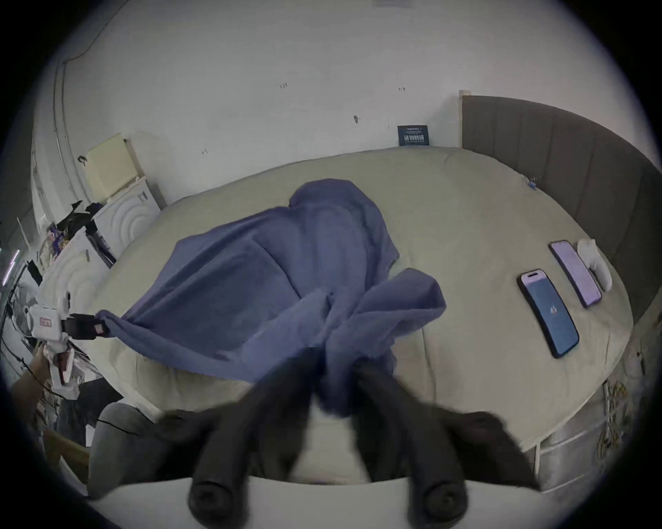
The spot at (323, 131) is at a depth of 91 cm.
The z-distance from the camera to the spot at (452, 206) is 37 cm.
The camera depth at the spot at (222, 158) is 102 cm.
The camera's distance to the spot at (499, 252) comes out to 26 cm.
